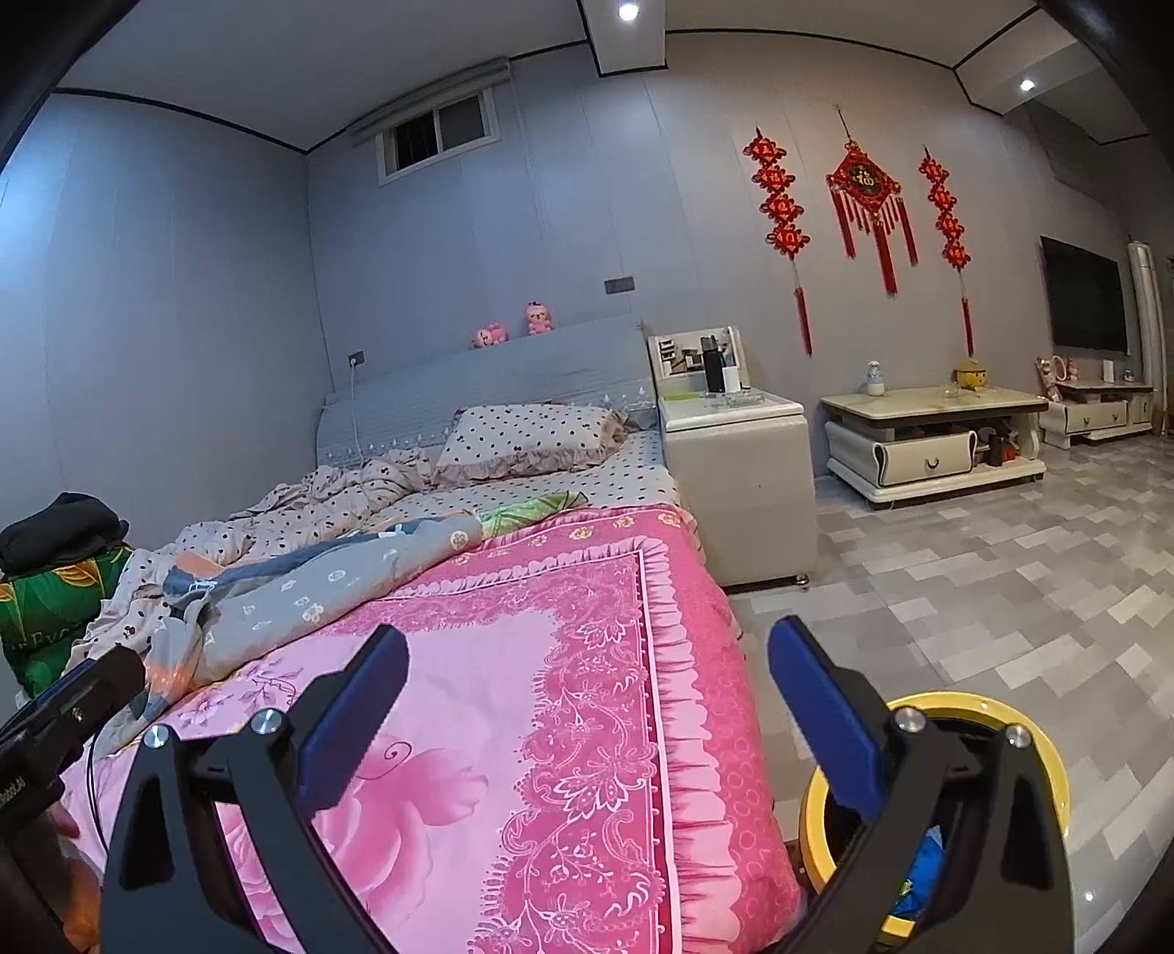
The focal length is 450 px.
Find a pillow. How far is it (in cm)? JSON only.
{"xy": [495, 442], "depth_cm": 187.1}
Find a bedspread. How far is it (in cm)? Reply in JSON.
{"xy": [560, 783], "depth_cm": 31.5}
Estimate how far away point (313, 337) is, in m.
2.447
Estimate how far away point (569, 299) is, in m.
2.323
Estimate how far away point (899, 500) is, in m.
1.799
